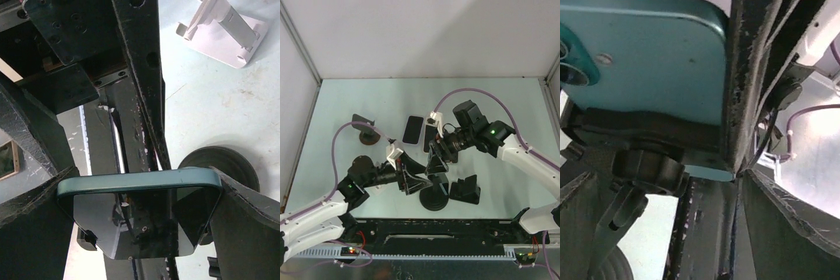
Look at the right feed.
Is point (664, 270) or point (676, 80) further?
point (664, 270)

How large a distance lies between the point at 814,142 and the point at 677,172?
519mm

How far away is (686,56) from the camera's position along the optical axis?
104 mm

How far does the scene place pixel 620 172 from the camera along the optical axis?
0.482ft

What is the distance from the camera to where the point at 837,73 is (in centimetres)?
82.6

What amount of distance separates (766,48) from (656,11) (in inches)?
1.24

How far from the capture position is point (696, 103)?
126 millimetres

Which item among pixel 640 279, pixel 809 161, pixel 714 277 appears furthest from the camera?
pixel 809 161

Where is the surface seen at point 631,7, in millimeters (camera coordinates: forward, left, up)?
(92, 18, 35)

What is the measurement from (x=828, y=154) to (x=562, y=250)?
0.580 metres

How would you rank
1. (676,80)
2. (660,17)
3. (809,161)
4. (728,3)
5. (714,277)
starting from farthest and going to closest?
(728,3) → (809,161) → (714,277) → (676,80) → (660,17)

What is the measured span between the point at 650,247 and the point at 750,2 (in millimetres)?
308

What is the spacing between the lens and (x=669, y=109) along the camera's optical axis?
5.28 inches

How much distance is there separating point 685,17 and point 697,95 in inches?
1.38

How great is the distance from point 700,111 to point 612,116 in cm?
3.8

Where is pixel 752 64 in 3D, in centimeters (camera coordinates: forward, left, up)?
(9.6, -1.4, 2.0)

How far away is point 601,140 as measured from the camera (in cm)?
15.2

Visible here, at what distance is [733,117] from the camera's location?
0.342 feet

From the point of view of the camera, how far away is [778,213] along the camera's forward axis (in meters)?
0.098

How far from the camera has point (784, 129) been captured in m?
0.600

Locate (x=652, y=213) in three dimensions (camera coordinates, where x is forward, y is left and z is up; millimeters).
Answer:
(383, 51, -78)

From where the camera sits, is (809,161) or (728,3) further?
(728,3)

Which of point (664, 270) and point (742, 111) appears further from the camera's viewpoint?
point (664, 270)
